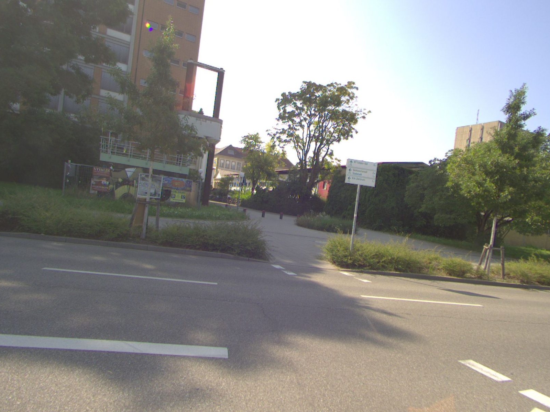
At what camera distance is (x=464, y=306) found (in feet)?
24.0

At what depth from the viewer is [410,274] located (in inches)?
418

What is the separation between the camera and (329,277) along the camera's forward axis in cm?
874

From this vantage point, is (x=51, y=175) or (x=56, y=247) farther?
(x=51, y=175)

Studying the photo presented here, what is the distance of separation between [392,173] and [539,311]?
23.5 meters

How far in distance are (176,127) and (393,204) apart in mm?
23900

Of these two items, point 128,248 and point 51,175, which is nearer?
point 128,248

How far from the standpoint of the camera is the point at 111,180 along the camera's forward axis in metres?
19.0

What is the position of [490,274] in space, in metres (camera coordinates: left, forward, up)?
(-7.59, 11.79, -2.34)

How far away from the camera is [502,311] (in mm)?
7186

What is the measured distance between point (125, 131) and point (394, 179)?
25.1 m

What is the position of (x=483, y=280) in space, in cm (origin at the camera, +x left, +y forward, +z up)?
(-700, 1122, -242)

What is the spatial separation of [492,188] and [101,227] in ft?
41.8

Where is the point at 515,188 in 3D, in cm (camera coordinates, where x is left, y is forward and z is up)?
(-819, 1142, 57)

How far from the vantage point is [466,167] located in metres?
20.5

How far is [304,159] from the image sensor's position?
4336cm

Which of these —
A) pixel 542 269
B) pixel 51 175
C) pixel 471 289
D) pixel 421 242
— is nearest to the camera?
pixel 471 289

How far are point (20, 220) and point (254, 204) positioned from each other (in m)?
37.9

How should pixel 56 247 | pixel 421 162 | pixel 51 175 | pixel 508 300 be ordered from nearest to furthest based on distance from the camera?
pixel 56 247 < pixel 508 300 < pixel 51 175 < pixel 421 162

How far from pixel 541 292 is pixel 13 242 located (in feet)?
49.8

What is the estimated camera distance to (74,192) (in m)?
18.0

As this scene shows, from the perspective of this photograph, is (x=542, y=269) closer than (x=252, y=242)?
No

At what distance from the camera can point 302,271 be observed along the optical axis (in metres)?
9.09
